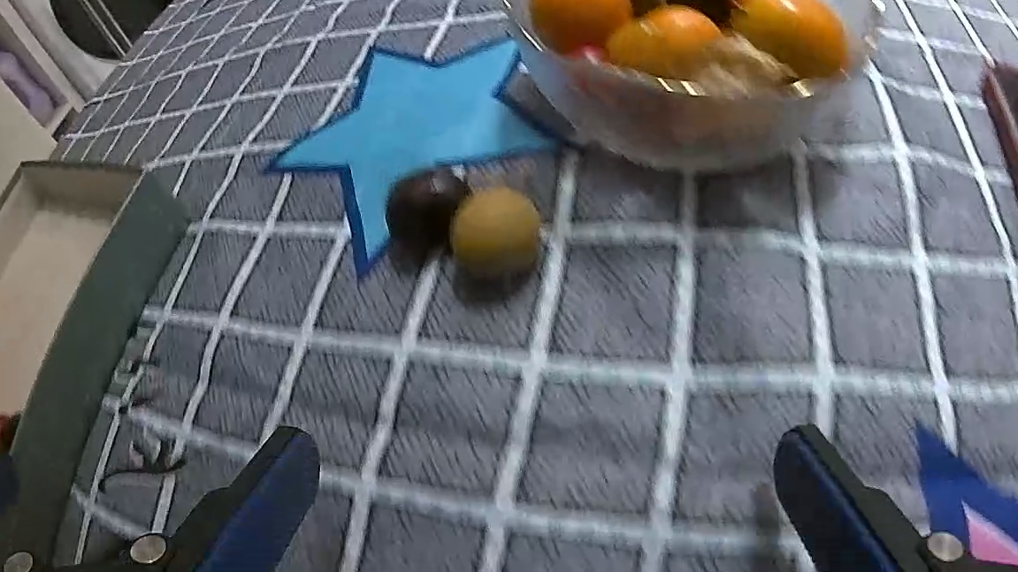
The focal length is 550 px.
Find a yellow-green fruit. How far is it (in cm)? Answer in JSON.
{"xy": [496, 225], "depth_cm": 15.0}
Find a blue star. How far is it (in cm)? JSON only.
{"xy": [417, 113], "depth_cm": 21.1}
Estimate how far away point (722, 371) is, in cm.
13.7
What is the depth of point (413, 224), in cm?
16.3
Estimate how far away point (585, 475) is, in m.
0.130
